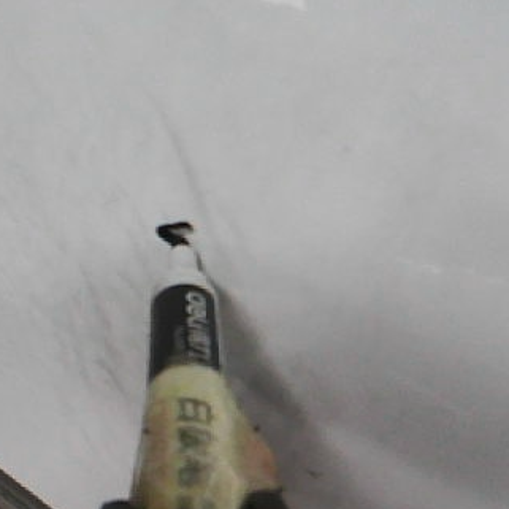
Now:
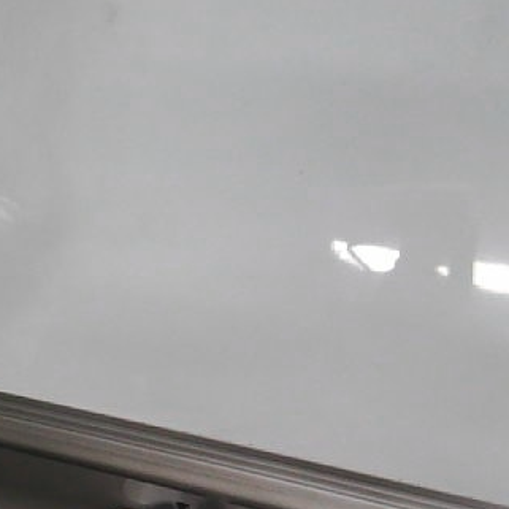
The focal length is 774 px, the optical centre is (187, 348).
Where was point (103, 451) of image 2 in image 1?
out of view
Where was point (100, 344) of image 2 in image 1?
out of view
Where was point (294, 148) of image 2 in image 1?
out of view
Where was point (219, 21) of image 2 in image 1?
out of view
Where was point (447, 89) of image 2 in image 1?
out of view
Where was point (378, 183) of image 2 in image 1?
out of view
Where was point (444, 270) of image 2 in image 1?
out of view
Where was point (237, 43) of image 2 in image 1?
out of view
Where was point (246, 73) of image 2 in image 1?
out of view
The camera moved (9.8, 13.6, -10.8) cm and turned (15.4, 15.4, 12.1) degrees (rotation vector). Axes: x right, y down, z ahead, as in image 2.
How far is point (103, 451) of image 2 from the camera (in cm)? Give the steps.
In image 1: out of view, so can't triangulate
Estimated depth ≈ 27.1 cm
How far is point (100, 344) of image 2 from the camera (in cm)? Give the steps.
In image 1: out of view, so can't triangulate
Estimated depth ≈ 26.8 cm
